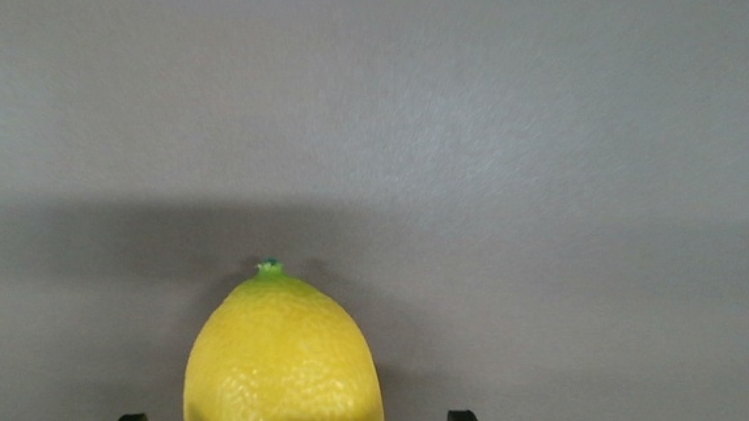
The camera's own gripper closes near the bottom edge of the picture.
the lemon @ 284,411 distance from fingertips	0.8 inches
